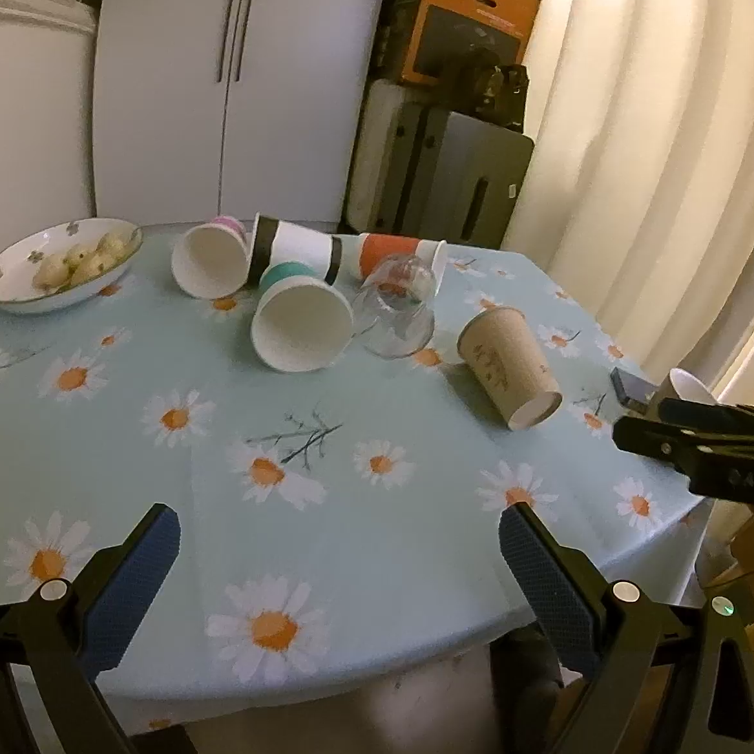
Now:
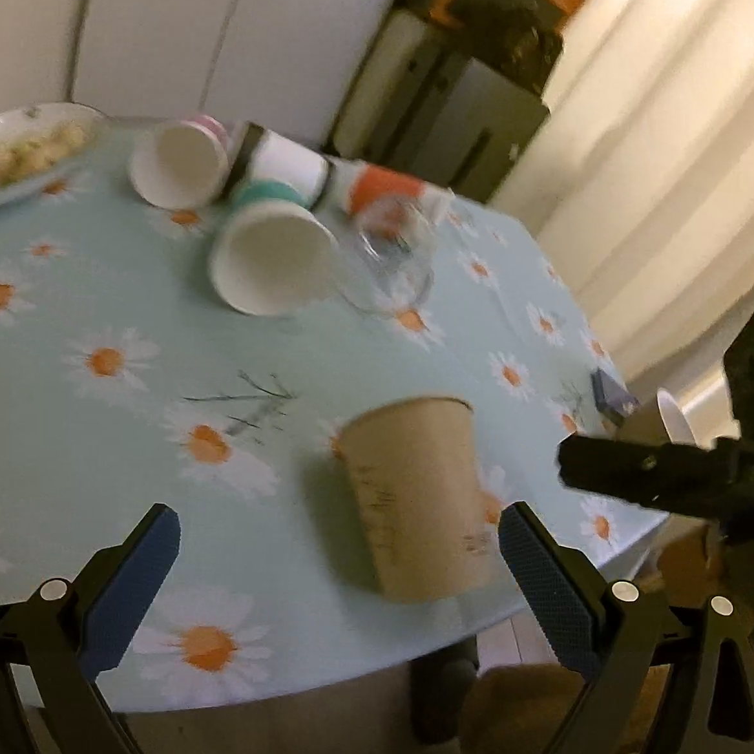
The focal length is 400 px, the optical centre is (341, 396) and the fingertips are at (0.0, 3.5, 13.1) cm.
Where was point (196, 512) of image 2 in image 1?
[258, 523]
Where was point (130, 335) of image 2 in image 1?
[193, 397]
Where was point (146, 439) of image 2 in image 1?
[213, 472]
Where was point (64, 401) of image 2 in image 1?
[143, 450]
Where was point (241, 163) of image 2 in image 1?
[263, 252]
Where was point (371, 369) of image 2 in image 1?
[398, 401]
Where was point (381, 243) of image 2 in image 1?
[392, 298]
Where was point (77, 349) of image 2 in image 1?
[150, 412]
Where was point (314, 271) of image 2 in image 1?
[336, 330]
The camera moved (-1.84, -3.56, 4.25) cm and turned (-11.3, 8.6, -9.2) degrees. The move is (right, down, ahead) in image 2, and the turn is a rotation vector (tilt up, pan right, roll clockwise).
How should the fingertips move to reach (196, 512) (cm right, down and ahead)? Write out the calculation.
Match in image 1: (258, 523)
Lens distortion: small
Without the rotation = (258, 523) rotated by (11.3, -8.6, 9.2) degrees = (184, 425)
Parallax in y = 425 - 512 = -87 px
Pixels from centre = 425 - 396 = 29 px
Depth = (focal length * move down - pixels from centre * move ahead) / parallax = (400 * (-3.56) - 29 * 4.25) / (-87) = (-1424 - 123.25) / (-87) = -1547.25 / (-87) = 17.8 cm
Right of the camera ~ -6.9 cm
Down from the camera ~ 5.5 cm
Offset = (right, down, depth) - fingertips = (-6.9, 5.5, 17.8) - (0.0, 3.5, 13.1) = (-6.9, 2.0, 4.7) cm
Between the fingers? no
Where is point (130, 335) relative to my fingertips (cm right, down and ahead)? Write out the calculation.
Match in image 1: (193, 397)
Lens distortion: too large to triangulate
Estimated depth ~ 20.4 cm
Right of the camera ~ -12.0 cm
Down from the camera ~ -3.5 cm
Offset = (right, down, depth) - fingertips = (-12.0, -3.5, 20.4) - (0.0, 3.5, 13.1) = (-12.0, -7.0, 7.3) cm
Between the fingers? no
